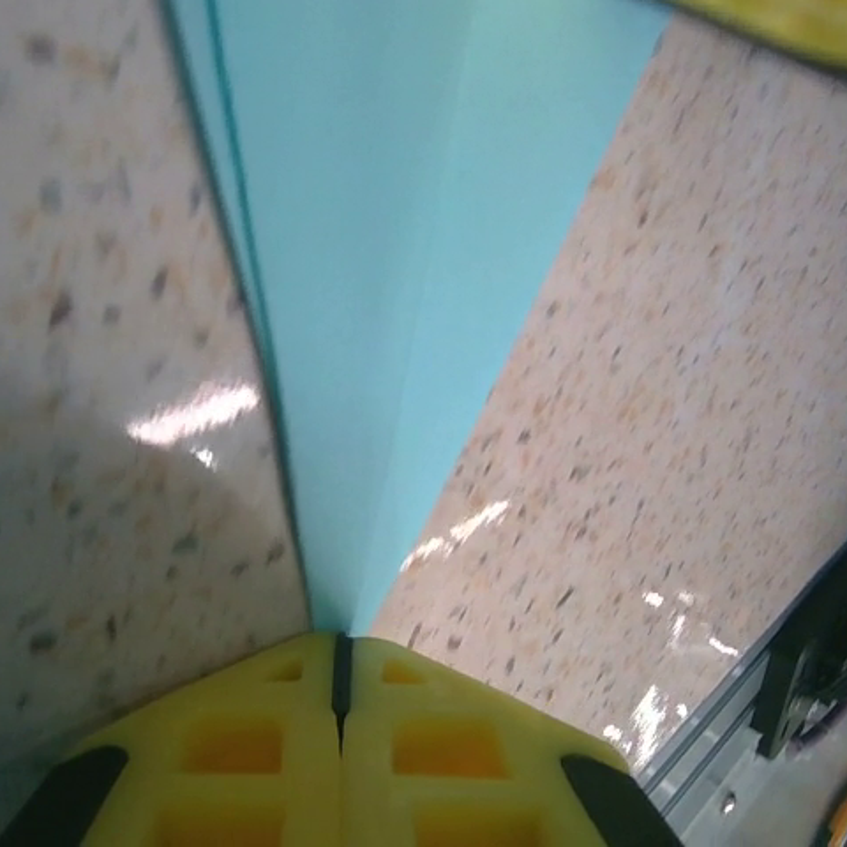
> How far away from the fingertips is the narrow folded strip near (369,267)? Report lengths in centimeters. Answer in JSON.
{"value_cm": 5.4}
